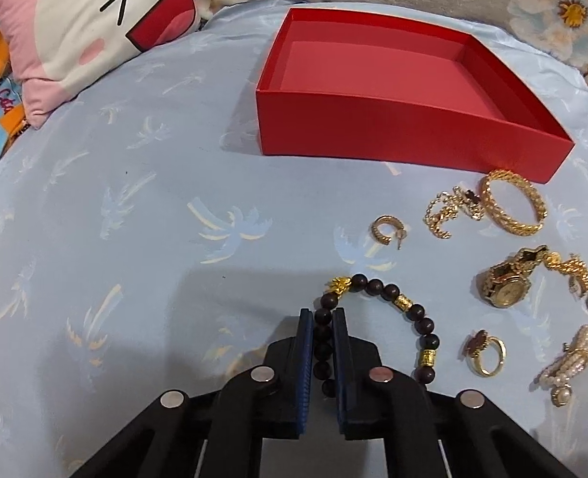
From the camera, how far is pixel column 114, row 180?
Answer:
7 inches
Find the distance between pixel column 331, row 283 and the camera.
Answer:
5 inches
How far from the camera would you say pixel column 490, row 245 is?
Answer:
6 inches
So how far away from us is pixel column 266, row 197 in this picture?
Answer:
7 inches
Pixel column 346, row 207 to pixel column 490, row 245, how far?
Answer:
4 inches
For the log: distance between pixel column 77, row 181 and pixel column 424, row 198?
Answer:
10 inches
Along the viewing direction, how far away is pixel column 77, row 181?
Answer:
7 inches
